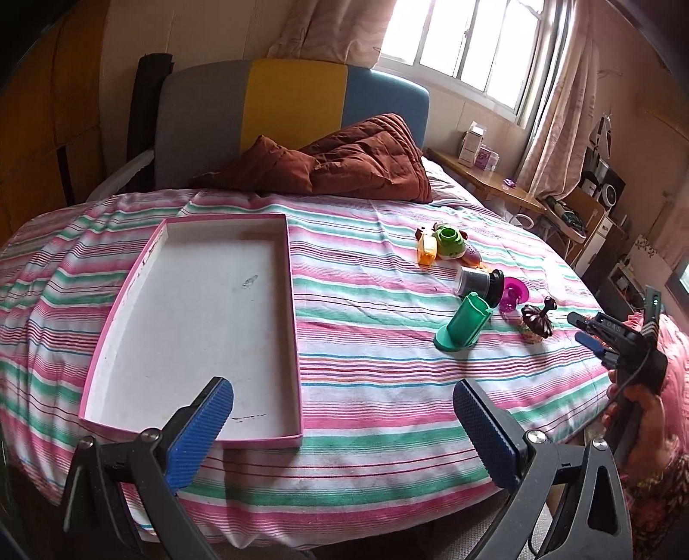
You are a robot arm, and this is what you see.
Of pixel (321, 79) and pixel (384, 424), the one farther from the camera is pixel (321, 79).
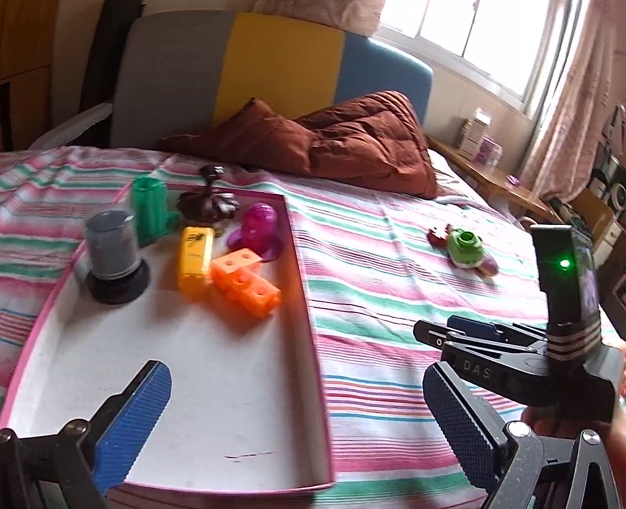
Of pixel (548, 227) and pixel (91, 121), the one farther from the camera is pixel (91, 121).
